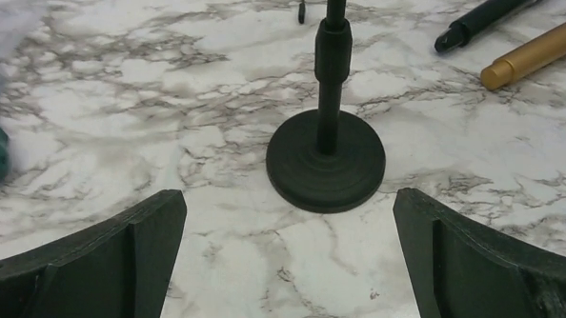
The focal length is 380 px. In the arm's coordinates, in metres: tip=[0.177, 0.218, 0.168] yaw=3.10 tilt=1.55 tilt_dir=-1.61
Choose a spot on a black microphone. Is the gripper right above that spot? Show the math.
Black microphone: pixel (502, 5)
Where the gripper would land: (302, 312)
Error right in the image ≈ 0.247 m
Error up in the image ≈ 0.342 m
Image right, in the arm's axes = (cos(yaw), sin(yaw)) = (cos(3.10), sin(3.10)) = (-0.999, 0.042)
Image up, in the arm's axes = (-sin(yaw), cos(yaw)) = (-0.042, -0.999)
Move = error right × image right + error up × image up = 0.247 × (-0.999, 0.042) + 0.342 × (-0.042, -0.999) = (-0.261, -0.331) m
Target = tip + move = (0.177, 0.218) + (-0.261, -0.331) = (-0.084, -0.113) m
Length of the move = √((-0.261)² + (-0.331)²) = 0.422 m
Lined up (within 0.02 m)? 0.422 ≥ 0.02, so no
